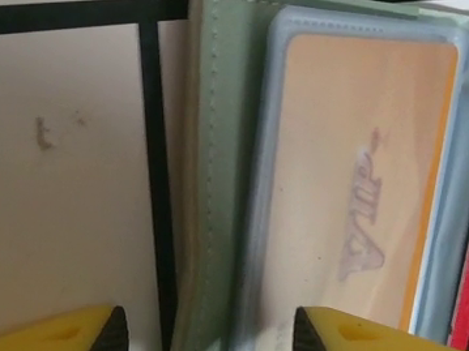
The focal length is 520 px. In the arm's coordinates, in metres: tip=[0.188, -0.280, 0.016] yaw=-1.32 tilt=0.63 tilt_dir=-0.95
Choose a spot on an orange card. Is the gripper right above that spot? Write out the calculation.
Orange card: pixel (362, 204)
Where the gripper would land: (196, 317)
Error right in the image ≈ 0.040 m
Error up in the image ≈ 0.016 m
Image right, in the arm's axes = (cos(yaw), sin(yaw)) = (cos(-1.32), sin(-1.32)) = (0.248, -0.969)
Image up, in the arm's axes = (-sin(yaw), cos(yaw)) = (0.969, 0.248)
Move = error right * image right + error up * image up = 0.040 * (0.248, -0.969) + 0.016 * (0.969, 0.248) = (0.025, -0.035) m
New position = tip + move = (0.188, -0.280) + (0.025, -0.035) = (0.213, -0.315) m
Length of the move = sqrt(0.025^2 + (-0.035)^2) = 0.043 m
Lined up (within 0.02 m)? 0.043 >= 0.02, so no
